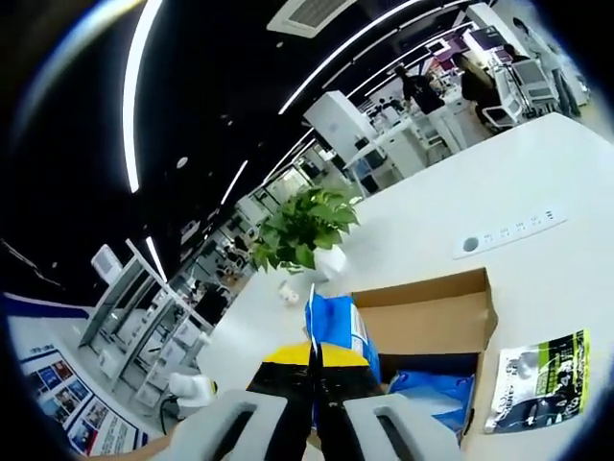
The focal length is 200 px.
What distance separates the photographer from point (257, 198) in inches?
223.24

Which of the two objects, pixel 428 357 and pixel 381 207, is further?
pixel 381 207

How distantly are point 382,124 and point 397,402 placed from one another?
553.1 centimetres

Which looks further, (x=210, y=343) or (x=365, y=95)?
(x=365, y=95)

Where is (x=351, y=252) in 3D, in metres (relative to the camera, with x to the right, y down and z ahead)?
(0.134, 0.017, 0.744)

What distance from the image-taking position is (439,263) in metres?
0.384

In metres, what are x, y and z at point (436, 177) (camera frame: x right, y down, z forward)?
(0.477, -0.275, 0.661)

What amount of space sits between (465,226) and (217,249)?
20.751 ft

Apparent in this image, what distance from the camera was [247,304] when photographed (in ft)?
4.018

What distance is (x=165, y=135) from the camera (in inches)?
70.33

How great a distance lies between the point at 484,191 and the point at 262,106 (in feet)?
12.675

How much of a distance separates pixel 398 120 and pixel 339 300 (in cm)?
539.9

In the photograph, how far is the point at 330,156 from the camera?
5.550m

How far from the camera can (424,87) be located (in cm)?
161.1

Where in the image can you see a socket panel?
[505,233]

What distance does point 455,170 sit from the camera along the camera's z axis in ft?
1.930

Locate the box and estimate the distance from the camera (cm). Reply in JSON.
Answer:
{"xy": [435, 309], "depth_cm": 28.7}

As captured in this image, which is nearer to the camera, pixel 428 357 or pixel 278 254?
pixel 428 357

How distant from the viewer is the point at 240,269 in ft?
19.201
